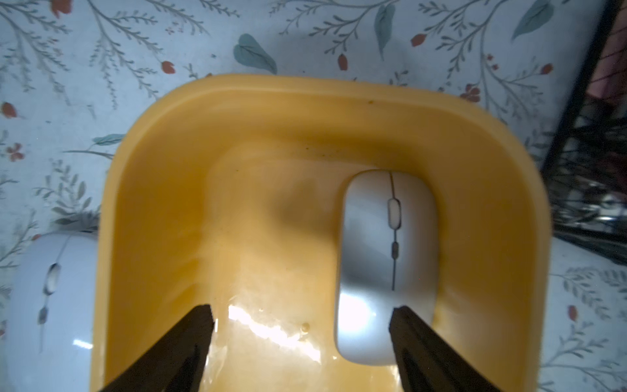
quick check: the flat silver mouse left or right of the tool tip
Answer in a sentence.
Answer: To bring the tool in line with the flat silver mouse, nudge it right.
How far ahead, along the approach direction, is the flat silver mouse from the gripper fingers? Answer in a sentence.
Answer: The approach-axis offset between the TCP and the flat silver mouse is 2.7 centimeters.
